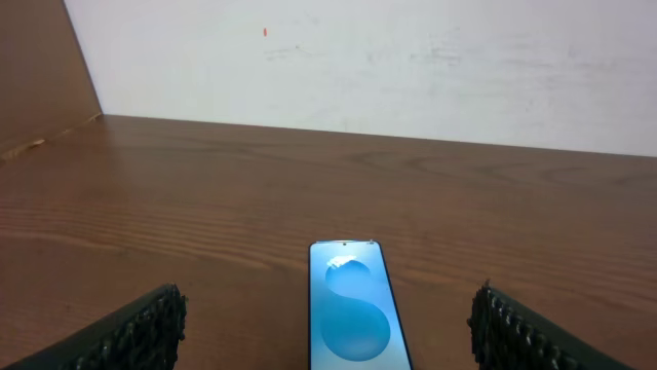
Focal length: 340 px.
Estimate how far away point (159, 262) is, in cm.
32.7
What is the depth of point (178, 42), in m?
0.575
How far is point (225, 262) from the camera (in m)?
0.331
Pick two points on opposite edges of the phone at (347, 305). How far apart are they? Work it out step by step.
Physical span: about 7.2 cm
Edge pixels: (309, 305), (394, 305)
Span in the image = 394 - 309 = 85 px
